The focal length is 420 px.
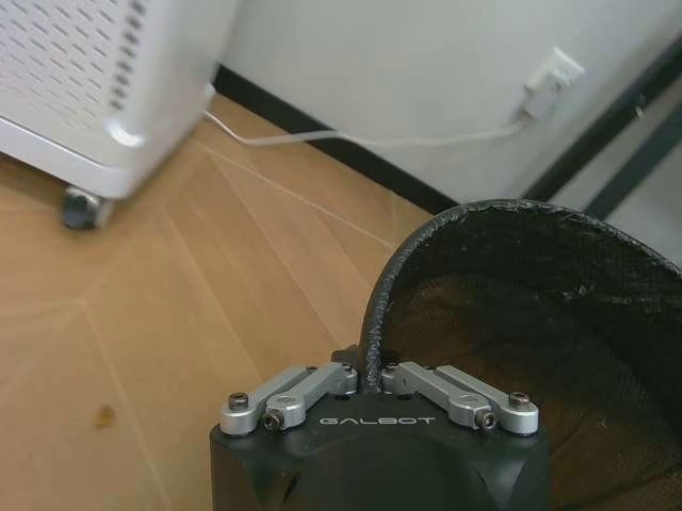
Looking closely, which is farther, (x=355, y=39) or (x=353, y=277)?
(x=355, y=39)

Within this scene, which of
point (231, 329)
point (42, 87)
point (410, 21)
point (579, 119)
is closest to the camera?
point (42, 87)

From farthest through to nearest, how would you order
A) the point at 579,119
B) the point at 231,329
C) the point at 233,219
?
the point at 579,119 > the point at 233,219 > the point at 231,329

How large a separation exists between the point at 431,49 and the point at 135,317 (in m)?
0.738

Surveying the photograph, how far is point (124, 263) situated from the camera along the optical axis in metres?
0.503

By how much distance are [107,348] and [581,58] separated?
37.55 inches

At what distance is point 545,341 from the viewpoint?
28.8 centimetres

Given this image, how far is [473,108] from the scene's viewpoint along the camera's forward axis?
90.2 centimetres

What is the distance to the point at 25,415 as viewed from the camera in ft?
1.148

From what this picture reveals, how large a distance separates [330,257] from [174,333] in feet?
1.048

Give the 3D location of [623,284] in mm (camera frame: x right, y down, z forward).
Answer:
(173, 15, 257)

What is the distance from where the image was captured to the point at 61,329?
413 mm

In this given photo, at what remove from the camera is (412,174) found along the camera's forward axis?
1.007 meters

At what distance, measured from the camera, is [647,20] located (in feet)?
2.568

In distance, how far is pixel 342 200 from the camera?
885 mm

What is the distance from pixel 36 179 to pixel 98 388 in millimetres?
295

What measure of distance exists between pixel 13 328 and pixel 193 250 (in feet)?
0.739

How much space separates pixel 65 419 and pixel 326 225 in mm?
519

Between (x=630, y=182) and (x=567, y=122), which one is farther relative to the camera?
(x=567, y=122)

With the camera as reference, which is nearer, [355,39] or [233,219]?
[233,219]

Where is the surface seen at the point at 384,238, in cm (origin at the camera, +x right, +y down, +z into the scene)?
(8.5, -4.3, 86.6)

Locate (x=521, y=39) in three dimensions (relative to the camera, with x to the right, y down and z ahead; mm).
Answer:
(350, -431, 817)

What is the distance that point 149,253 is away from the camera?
0.532 meters
